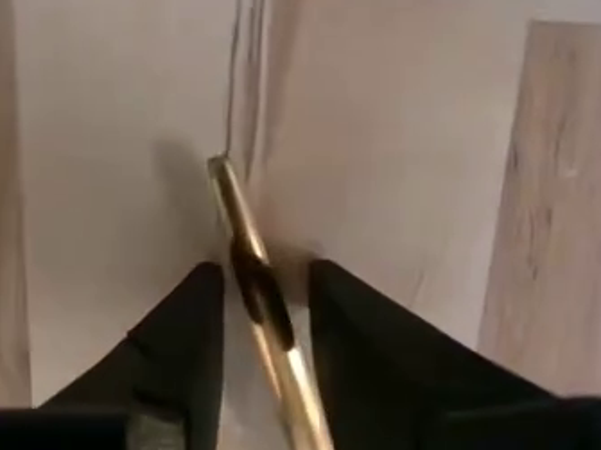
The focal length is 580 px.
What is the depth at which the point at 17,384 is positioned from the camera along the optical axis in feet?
0.35

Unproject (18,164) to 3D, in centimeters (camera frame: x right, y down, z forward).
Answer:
(-4.9, -1.0, 9.4)

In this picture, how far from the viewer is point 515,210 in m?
0.11

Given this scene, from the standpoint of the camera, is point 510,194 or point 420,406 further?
point 510,194

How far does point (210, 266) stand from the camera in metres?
0.10

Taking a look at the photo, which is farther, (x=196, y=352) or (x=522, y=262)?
(x=522, y=262)

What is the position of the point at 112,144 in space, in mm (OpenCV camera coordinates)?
(-32, -14, 96)

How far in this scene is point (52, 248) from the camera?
0.328ft

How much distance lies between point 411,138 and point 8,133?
69 mm

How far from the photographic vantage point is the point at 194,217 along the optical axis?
100 millimetres

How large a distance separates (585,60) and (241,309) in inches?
2.82

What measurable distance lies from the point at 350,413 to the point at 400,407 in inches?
0.68

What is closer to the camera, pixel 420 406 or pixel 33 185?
pixel 420 406

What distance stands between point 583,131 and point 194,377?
7.9 cm

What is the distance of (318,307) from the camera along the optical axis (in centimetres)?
9.6

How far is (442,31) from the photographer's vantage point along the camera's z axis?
97 millimetres

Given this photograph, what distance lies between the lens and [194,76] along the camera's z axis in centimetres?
9.4

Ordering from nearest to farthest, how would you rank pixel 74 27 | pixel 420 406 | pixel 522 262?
1. pixel 420 406
2. pixel 74 27
3. pixel 522 262

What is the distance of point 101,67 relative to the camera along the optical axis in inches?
3.59

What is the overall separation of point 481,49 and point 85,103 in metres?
0.07

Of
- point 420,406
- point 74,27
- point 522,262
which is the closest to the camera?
point 420,406

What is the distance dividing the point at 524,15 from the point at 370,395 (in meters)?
0.07

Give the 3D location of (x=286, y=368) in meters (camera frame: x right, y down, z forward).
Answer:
(-0.003, 0.026, 0.108)
